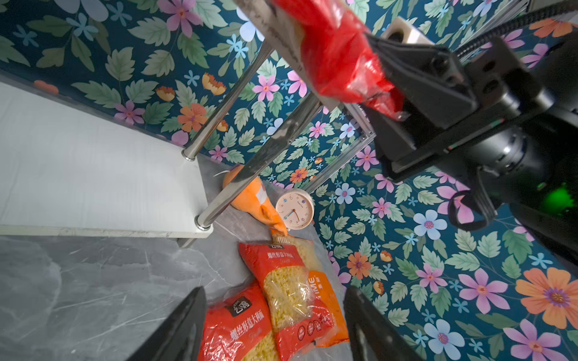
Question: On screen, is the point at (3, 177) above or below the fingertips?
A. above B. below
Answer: A

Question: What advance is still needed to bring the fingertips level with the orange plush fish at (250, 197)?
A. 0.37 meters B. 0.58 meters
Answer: A

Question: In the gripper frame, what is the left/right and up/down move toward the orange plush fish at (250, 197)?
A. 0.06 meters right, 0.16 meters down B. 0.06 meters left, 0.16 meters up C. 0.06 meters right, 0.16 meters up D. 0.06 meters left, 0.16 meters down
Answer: D

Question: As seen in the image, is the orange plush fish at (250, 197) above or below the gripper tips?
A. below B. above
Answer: B

